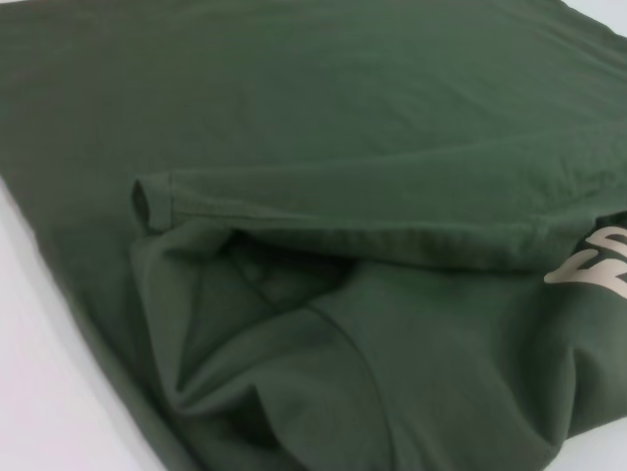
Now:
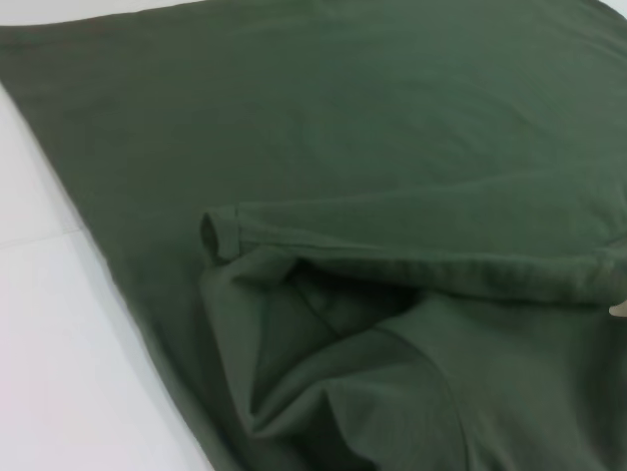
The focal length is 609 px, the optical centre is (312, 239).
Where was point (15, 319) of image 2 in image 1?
out of view
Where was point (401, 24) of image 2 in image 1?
[347, 10]
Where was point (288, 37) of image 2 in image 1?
[233, 22]
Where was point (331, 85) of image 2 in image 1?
[275, 69]
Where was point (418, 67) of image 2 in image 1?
[363, 51]
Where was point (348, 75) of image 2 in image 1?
[293, 59]
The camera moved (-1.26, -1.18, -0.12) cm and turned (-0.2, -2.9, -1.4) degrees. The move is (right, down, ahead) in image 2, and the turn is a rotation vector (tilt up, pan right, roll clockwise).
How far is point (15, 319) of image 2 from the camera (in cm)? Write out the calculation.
Same point in image 1: out of view, so can't triangulate
Estimated depth: about 23.9 cm
